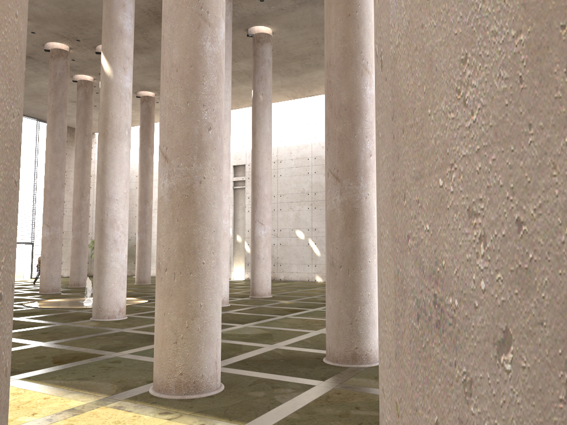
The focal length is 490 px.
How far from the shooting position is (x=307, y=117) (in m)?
29.5

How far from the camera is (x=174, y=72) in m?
5.89

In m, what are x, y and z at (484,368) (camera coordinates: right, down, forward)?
(0.43, 0.34, 1.06)

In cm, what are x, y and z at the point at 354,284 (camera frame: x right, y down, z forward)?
(104, 105, 720)

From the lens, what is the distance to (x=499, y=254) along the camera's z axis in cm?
106

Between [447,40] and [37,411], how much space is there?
17.8ft

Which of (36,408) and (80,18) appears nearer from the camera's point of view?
(36,408)

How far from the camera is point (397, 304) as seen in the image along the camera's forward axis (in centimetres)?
126

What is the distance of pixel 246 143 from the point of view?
31.6 meters

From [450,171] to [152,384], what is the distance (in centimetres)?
580

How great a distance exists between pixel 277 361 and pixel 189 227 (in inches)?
114

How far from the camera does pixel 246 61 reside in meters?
22.7

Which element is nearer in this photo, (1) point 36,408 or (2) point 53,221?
(1) point 36,408

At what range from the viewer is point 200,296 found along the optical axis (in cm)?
569

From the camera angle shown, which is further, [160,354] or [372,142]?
[372,142]

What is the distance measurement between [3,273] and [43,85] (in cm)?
2800

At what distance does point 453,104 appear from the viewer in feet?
3.73

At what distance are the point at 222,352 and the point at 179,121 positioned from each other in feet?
13.5

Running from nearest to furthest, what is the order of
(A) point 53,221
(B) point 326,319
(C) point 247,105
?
(B) point 326,319 < (A) point 53,221 < (C) point 247,105

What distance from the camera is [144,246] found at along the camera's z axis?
26.3 metres

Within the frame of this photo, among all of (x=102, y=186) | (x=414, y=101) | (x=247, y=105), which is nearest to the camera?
(x=414, y=101)

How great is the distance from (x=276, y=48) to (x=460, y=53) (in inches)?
838

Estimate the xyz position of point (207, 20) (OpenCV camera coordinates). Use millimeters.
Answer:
(-922, -2340, 5989)
